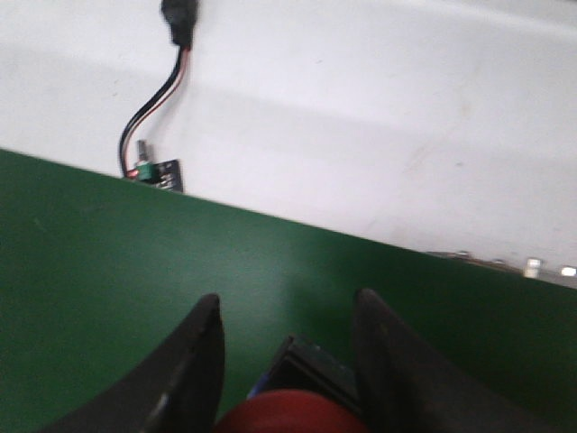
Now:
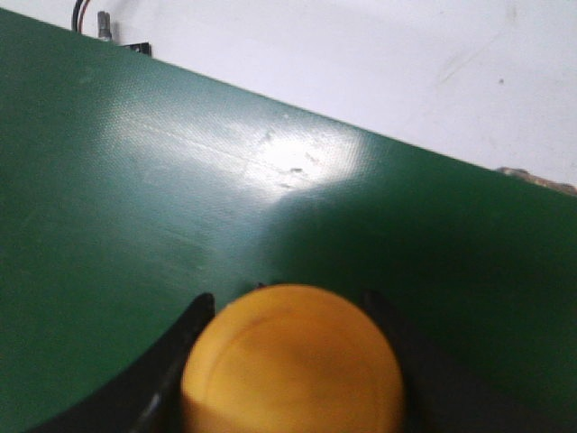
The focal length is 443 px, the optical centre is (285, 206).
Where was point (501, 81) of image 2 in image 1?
[460, 164]
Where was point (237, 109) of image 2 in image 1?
[251, 227]
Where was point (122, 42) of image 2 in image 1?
[156, 161]
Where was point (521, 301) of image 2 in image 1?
[474, 355]
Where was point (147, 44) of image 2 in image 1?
[175, 161]
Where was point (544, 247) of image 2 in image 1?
[486, 313]
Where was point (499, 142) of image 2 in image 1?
[463, 213]
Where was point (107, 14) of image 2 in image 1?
[143, 142]
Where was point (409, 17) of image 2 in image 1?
[380, 120]
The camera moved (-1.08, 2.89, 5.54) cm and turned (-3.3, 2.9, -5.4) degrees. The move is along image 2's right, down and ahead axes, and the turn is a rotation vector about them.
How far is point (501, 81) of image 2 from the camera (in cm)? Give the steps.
In image 1: (460, 164)
Lens distortion: small
Without the rotation = (460, 164) rotated by (3.3, -2.9, 5.4) degrees = (440, 155)
Shift in y = 155 - 81 = 74 px
Pixels from centre = 155 - 206 = -51 px
Depth = (focal length * move down - pixels from centre * move ahead) / shift = (443 * 2.89 - (-51) * 5.54) / 74 = (1280.27 - (-282.54)) / 74 = 1562.81 / 74 = 21.1 cm
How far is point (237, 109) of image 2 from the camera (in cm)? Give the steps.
In image 1: (251, 227)
Lens distortion: small
Without the rotation = (251, 227) rotated by (3.3, -2.9, 5.4) degrees = (228, 197)
Shift in y = 197 - 109 = 88 px
Pixels from centre = 197 - 206 = -9 px
Depth = (focal length * move down - pixels from centre * move ahead) / shift = (443 * 2.89 - (-9) * 5.54) / 88 = (1280.27 - (-49.86)) / 88 = 1330.13 / 88 = 15.1 cm
